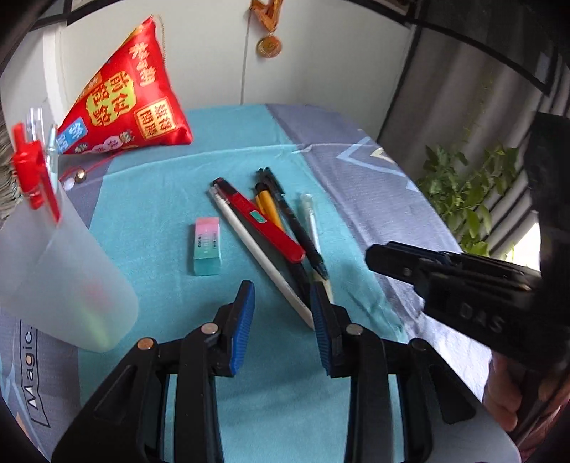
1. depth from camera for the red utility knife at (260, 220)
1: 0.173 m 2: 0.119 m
1
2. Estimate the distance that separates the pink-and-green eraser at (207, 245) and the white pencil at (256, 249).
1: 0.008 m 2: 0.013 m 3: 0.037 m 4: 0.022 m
3
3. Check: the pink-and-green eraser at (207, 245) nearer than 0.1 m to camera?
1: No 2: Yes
1
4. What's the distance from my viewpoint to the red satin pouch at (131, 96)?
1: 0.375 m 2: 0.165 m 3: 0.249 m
2
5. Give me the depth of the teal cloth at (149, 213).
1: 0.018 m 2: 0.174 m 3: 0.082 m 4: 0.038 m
2
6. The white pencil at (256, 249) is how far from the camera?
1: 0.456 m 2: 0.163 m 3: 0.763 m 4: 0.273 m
2
